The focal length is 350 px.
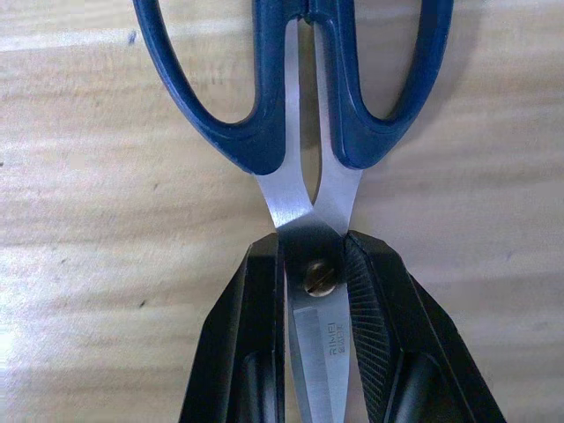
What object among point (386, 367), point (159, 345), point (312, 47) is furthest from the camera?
point (159, 345)

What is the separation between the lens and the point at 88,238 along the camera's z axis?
0.357 ft

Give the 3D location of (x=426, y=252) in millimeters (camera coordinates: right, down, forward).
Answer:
(47, 13, 111)

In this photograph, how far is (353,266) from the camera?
89 mm

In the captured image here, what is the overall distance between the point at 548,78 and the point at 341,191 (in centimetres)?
7.5

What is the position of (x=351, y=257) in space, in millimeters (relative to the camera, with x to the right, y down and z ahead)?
(18, 12, 91)

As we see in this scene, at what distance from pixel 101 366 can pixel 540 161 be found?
159 millimetres

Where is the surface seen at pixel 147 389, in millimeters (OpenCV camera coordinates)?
(-46, 61, 117)

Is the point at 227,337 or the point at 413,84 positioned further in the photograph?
the point at 413,84

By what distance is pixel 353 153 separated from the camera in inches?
3.49

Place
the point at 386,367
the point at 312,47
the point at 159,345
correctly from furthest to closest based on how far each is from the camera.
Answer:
the point at 159,345 > the point at 312,47 > the point at 386,367

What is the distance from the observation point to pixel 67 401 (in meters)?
0.118

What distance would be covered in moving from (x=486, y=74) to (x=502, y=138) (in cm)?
2.0

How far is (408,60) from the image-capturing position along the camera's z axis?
0.097m

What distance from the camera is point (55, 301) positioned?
112 mm

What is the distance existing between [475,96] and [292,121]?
60 millimetres

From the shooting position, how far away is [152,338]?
0.375ft

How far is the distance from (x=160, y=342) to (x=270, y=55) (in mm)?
95

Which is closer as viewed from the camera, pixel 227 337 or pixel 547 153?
pixel 227 337

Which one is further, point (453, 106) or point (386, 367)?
point (453, 106)

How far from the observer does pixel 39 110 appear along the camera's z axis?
0.335 ft

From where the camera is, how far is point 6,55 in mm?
100

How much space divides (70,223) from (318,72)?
88mm
